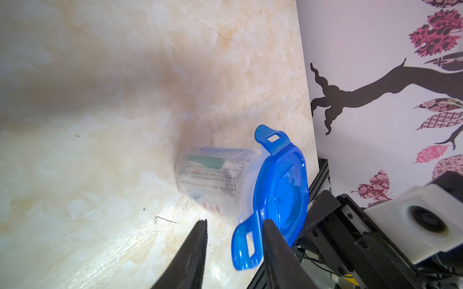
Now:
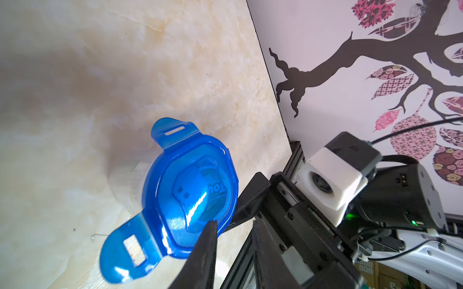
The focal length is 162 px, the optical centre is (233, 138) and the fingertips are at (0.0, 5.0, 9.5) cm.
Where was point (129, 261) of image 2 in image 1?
[247, 252]
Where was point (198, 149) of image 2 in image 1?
[290, 157]
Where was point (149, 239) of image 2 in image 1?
[258, 235]
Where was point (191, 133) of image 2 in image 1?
[286, 143]
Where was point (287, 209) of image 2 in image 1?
[357, 236]
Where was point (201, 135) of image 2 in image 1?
[291, 145]
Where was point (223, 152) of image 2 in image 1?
[302, 163]
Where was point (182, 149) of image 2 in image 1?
[283, 156]
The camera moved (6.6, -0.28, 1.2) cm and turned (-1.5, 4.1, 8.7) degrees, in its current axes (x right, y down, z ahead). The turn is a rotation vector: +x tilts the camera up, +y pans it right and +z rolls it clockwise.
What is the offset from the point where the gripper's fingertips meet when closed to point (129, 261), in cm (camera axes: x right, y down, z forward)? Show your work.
Match in image 1: (247, 252)
Lens distortion: small
Corrected for the turn = (247, 252) rotated by (1.5, -4.1, -8.7) degrees = (252, 243)
Parallax in x = 252 - 129 = 123 px
Pixels from centre = 252 - 233 = 19 px
Depth = (focal length * move right - pixels from centre * move ahead) / parallax = (162 * 6.6 - 19 * 1.2) / 123 = (1069.2 - 22.8) / 123 = 1046.4 / 123 = 8.5 cm
Right of the camera ≈ -5.5 cm
Down from the camera ≈ 6.1 cm
Offset = (right, down, depth) - fingertips = (-5.5, 6.1, 8.5) - (0.0, 5.0, 9.5) = (-5.5, 1.1, -1.0) cm
Is that point where the fingertips would close? no
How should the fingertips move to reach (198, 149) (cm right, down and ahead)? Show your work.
Match in image 1: (290, 157)
Lens distortion: small
Corrected for the turn = (290, 157) rotated by (1.5, -4.1, -8.7) degrees = (279, 145)
Parallax in x = 279 - 198 = 81 px
Pixels from centre = 279 - 233 = 46 px
Depth = (focal length * move right - pixels from centre * move ahead) / parallax = (162 * 6.6 - 46 * 1.2) / 81 = (1069.2 - 55.2) / 81 = 1014 / 81 = 12.5 cm
Right of the camera = (x - centre x) * depth / focal length = (198 - 233) * 12.5 / 162 = -2.7 cm
Down from the camera = (y - centre y) * depth / focal length = (149 - 138) * 12.5 / 162 = 0.8 cm
Offset = (right, down, depth) - fingertips = (-2.7, 0.8, 12.5) - (0.0, 5.0, 9.5) = (-2.7, -4.2, 3.0) cm
Is that point where the fingertips would close? no
